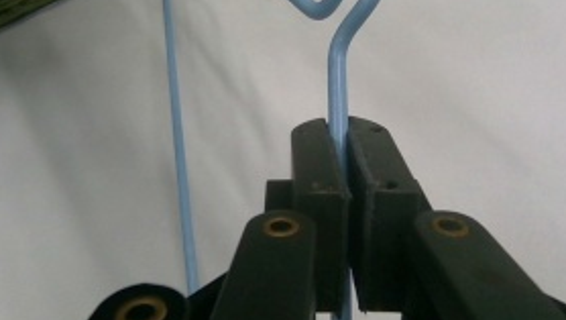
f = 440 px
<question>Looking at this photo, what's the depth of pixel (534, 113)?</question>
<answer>22.2 cm</answer>
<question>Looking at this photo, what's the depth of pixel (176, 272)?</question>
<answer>21.6 cm</answer>
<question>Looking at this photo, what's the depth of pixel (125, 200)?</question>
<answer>23.6 cm</answer>
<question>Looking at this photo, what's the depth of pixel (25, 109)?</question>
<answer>27.0 cm</answer>
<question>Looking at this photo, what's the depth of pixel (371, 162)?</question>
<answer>8.9 cm</answer>
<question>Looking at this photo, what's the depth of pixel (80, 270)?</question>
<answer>22.3 cm</answer>
